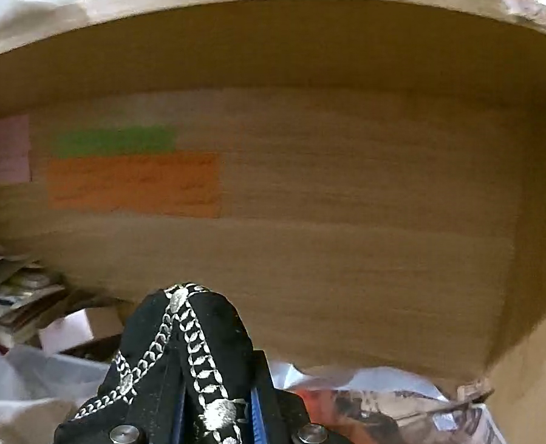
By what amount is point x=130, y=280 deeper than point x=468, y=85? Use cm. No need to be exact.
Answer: 15 cm, approximately.
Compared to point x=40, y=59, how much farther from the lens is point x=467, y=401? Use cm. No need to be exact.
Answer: It's 17 cm deeper.
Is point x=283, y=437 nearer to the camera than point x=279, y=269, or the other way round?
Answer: Point x=283, y=437, by the look of it.
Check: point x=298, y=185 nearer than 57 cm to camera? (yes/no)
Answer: Yes
